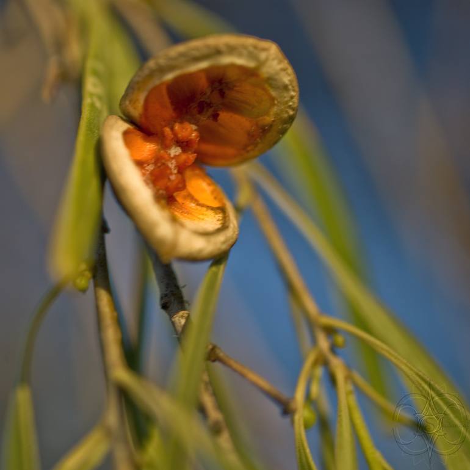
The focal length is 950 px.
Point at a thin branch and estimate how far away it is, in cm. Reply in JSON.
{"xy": [178, 324], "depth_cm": 7.4}
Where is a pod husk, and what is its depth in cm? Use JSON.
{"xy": [157, 212], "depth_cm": 7.1}
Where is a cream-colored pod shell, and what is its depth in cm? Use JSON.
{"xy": [222, 56], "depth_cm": 7.4}
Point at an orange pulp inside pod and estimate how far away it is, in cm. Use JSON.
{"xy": [199, 135], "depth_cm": 8.3}
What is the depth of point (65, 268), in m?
0.063
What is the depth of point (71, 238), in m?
0.065
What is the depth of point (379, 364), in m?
0.103
